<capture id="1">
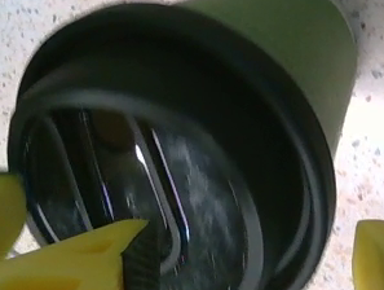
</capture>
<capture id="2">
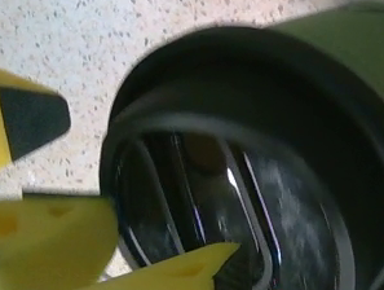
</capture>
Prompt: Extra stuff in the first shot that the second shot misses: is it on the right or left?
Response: right

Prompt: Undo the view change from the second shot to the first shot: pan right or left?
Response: left

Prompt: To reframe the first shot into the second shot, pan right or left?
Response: left

